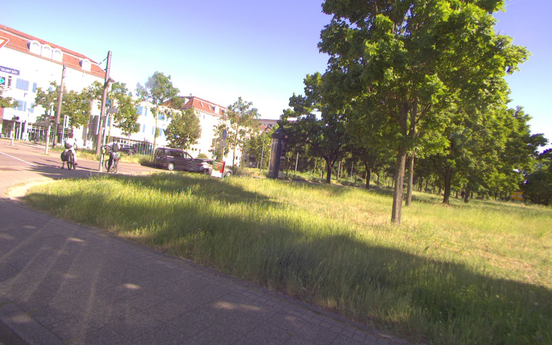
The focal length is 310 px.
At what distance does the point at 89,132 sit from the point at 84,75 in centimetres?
1603

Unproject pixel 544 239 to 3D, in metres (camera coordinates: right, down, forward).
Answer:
(9.65, 2.31, 11.07)

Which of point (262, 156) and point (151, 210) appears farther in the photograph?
point (262, 156)

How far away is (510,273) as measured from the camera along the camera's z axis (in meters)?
5.46

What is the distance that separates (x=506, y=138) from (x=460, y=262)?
18295 millimetres

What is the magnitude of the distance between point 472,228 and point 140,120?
211ft

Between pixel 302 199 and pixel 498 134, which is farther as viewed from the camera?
pixel 498 134

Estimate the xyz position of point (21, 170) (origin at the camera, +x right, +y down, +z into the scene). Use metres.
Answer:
(-10.14, -0.06, 12.65)

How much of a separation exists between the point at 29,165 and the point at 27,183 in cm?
745

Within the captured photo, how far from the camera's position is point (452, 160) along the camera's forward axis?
70.1 ft

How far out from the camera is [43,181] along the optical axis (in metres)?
10.6

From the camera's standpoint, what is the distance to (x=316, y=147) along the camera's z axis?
103 ft

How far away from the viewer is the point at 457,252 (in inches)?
288

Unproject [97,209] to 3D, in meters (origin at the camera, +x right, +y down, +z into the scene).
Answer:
(-3.38, 0.67, 6.01)

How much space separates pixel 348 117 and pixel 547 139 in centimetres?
1509

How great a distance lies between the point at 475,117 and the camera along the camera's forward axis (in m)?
8.08

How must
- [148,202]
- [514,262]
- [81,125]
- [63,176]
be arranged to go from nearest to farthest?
[148,202] < [514,262] < [63,176] < [81,125]

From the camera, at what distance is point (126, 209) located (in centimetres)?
618

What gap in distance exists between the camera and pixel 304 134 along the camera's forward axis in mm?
27089

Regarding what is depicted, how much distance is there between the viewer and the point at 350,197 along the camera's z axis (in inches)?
720

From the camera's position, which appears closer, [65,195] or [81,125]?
[65,195]

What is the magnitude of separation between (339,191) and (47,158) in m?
19.5

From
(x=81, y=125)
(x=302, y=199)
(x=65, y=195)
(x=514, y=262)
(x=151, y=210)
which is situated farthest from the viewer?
(x=81, y=125)
